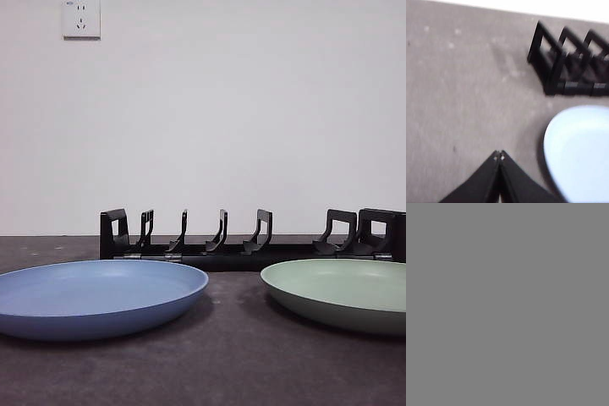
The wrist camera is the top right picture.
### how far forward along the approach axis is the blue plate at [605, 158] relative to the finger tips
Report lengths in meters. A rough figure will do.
0.15

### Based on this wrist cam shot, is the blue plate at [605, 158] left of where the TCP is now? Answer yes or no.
no

